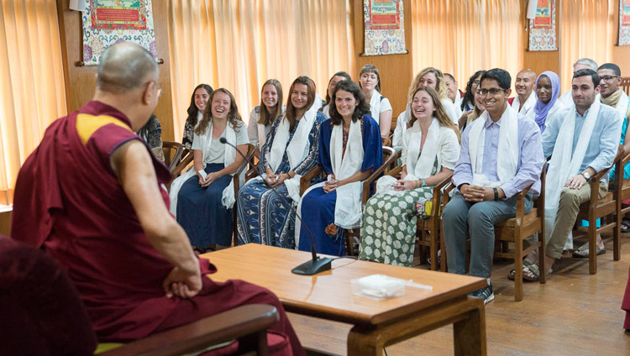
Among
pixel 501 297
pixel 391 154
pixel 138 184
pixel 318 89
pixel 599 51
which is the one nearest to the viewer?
pixel 138 184

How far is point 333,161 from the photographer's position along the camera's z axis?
183 inches

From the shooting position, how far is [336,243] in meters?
4.46

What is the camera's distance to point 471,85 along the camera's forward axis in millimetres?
5680

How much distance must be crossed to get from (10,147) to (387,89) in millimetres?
4138

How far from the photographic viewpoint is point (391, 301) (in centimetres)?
211

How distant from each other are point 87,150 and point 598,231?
11.6 feet

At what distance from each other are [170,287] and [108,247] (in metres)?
0.22

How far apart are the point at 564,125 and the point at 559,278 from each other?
3.46 feet

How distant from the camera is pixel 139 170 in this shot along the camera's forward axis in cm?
165

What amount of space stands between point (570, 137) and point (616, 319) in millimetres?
1496

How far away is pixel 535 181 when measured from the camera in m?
3.84

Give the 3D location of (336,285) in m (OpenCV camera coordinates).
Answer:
(0.07, 0.36, 2.32)

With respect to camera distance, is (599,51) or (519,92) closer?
(519,92)

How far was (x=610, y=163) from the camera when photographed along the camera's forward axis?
4230 mm

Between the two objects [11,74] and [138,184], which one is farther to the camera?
[11,74]

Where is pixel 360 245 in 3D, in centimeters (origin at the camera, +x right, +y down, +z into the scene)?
(29, 42, 427)

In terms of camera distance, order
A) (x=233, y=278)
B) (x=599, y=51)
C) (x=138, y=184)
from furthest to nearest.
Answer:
1. (x=599, y=51)
2. (x=233, y=278)
3. (x=138, y=184)

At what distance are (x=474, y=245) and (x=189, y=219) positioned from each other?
2233 mm

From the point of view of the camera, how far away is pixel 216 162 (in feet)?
17.1

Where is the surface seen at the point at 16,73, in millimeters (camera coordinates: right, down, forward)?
(-2333, -817, 5344)

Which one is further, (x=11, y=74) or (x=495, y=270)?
(x=11, y=74)

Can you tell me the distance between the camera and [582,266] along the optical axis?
14.2ft
